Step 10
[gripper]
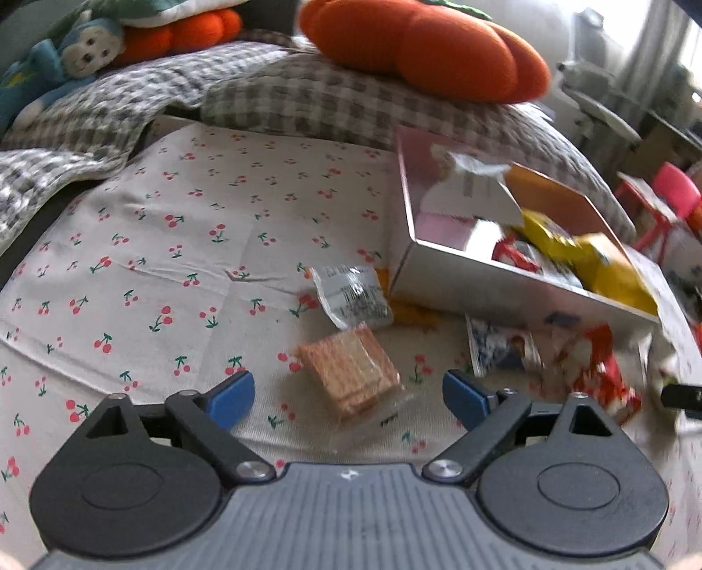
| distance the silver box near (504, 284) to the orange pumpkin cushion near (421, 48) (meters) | 0.273 |
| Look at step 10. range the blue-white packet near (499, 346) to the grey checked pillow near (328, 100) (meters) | 0.304 |
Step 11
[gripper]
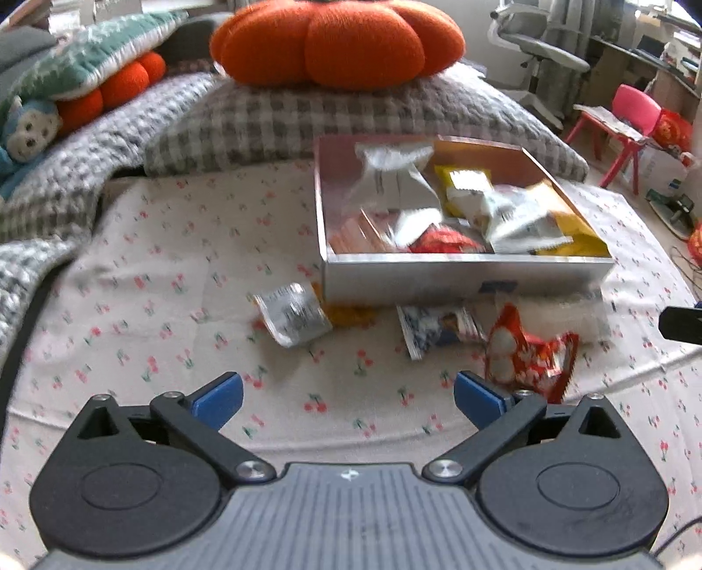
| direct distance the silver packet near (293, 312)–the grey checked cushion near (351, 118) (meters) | 0.263 |
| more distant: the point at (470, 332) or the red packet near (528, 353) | point at (470, 332) |
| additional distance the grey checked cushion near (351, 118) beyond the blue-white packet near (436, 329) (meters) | 0.141 |
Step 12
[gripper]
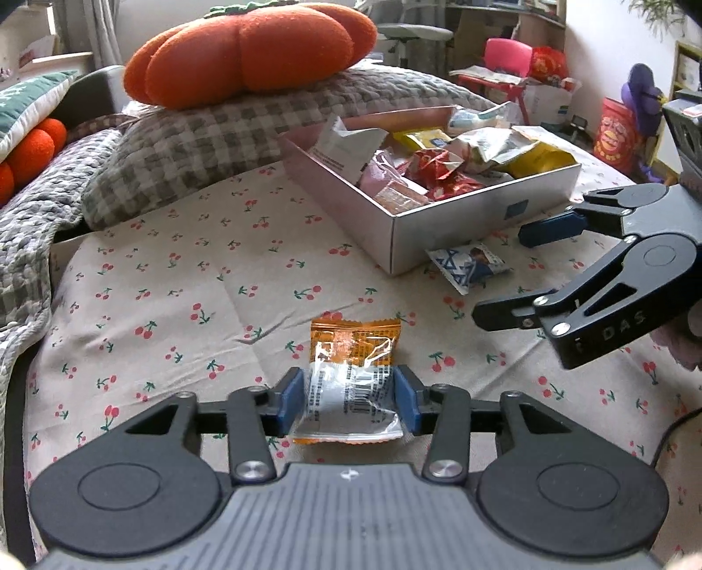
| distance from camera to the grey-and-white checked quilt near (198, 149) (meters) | 0.298 |
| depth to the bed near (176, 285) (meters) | 0.225 |
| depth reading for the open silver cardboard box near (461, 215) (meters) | 0.207 |
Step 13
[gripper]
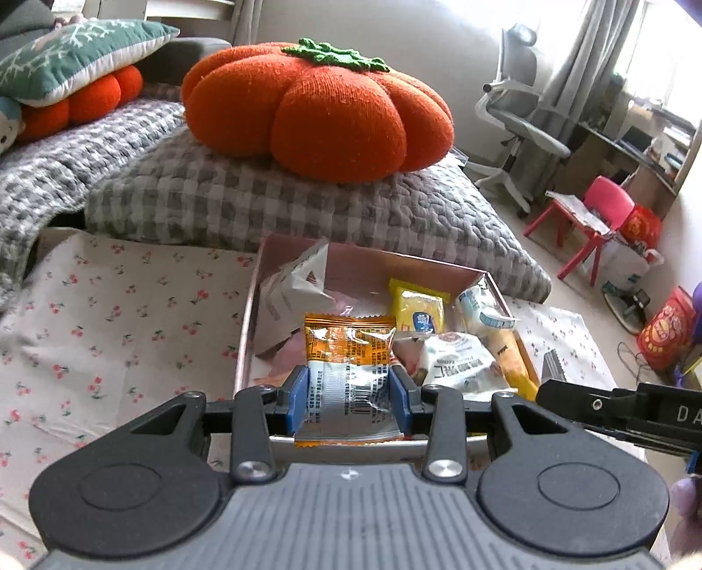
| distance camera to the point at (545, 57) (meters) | 1.400 |
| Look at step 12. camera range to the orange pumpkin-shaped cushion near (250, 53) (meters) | 0.267 |
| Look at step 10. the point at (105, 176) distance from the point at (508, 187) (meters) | 0.421 |
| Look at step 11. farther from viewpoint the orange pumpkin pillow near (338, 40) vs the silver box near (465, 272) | orange pumpkin pillow |
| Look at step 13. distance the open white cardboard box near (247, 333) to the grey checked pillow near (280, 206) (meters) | 0.168 |
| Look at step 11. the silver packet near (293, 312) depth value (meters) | 0.218 |
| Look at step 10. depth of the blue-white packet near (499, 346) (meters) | 0.177 |
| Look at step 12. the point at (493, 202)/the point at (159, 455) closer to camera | point at (159, 455) |
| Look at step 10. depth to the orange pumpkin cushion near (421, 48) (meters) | 0.265 |
